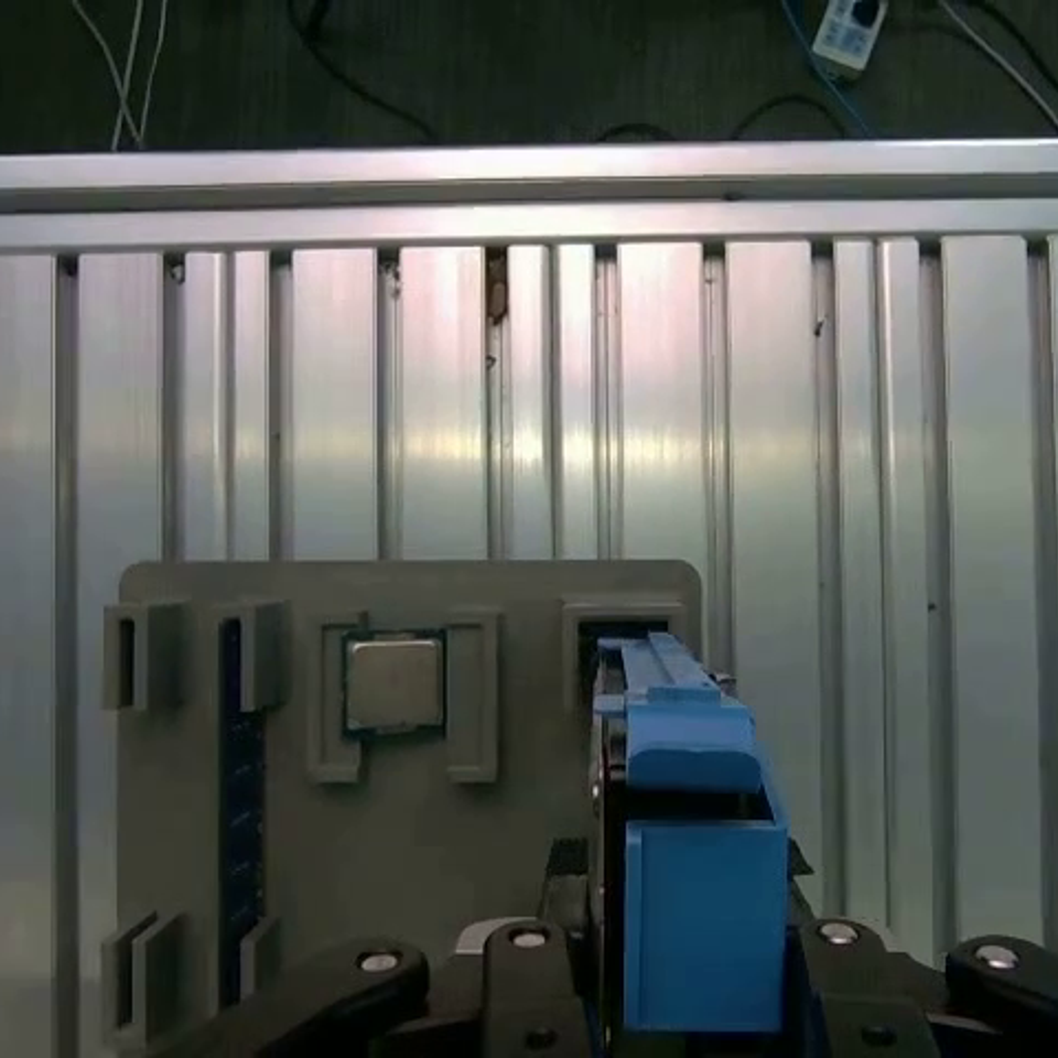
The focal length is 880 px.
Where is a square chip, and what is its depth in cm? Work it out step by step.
Pixel: (397, 686)
Opposite edges: (395, 635), (395, 732)
Apparent size = 732 − 635 = 97 px
Physical size ≈ 3.3 cm
Depth = focal length × physical size ÷ apparent size = 880 × 3.3 ÷ 97 = 29.9 cm
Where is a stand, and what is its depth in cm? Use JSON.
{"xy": [199, 884], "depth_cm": 30.5}
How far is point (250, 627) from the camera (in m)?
0.289
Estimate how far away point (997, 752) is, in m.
0.317
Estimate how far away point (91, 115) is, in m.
1.192
